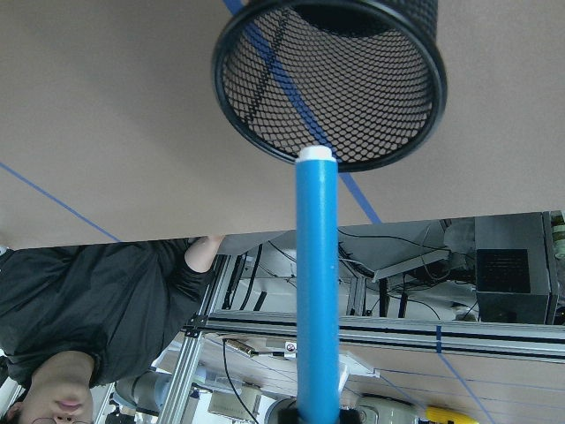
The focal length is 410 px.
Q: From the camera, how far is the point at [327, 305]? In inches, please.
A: 5.3 in
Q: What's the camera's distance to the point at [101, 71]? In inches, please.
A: 12.5 in
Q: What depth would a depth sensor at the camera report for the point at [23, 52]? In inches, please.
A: 12.6 in
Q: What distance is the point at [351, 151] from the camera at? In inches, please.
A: 7.9 in
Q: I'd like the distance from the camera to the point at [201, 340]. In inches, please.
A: 49.7 in
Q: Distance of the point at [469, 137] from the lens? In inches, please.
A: 11.6 in
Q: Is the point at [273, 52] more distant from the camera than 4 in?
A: yes
